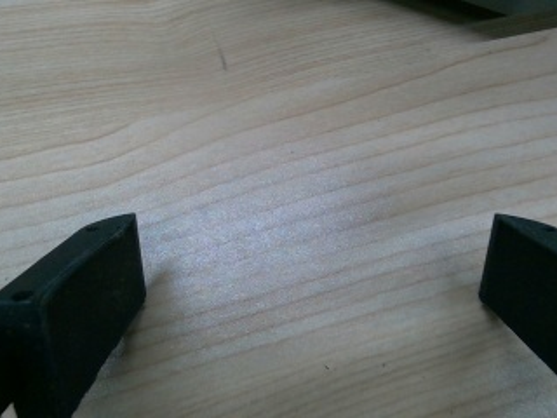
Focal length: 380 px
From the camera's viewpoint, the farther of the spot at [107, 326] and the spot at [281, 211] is the spot at [281, 211].
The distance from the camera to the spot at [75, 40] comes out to 166 millimeters.
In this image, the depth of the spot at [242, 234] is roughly 135 millimeters.
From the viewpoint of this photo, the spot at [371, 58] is 176 millimeters away.
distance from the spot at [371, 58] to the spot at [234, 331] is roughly 136 millimeters
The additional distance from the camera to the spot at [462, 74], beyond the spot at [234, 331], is 59 millimeters.
